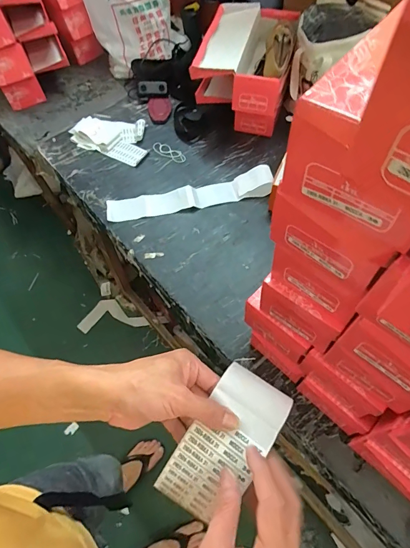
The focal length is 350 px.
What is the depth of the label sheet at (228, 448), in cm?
35.6
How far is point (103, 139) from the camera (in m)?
1.091
